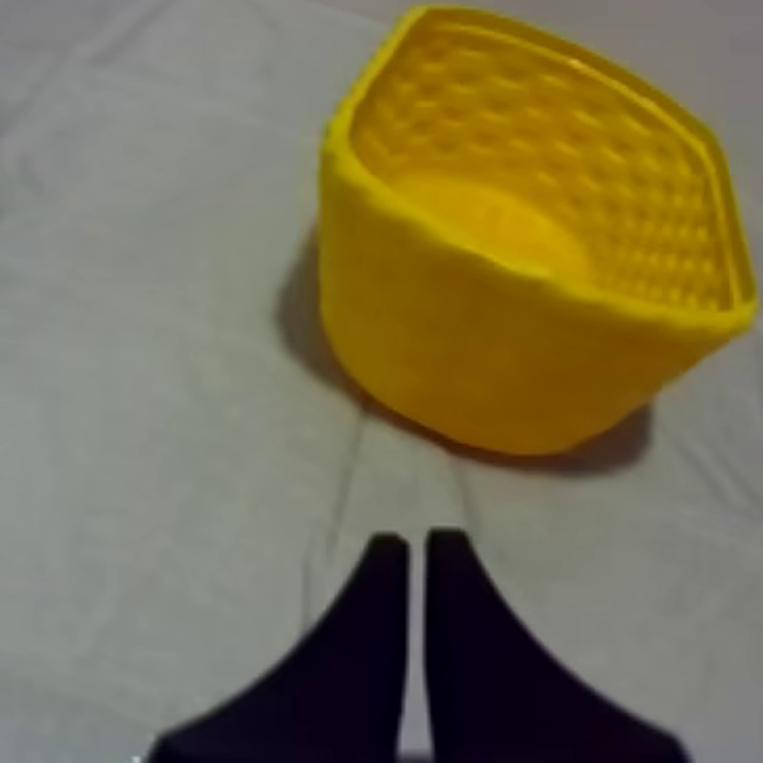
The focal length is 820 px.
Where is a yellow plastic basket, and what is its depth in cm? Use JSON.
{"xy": [537, 280], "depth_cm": 26.1}
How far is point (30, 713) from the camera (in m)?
0.213
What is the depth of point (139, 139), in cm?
40.6
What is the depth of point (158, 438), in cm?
29.7
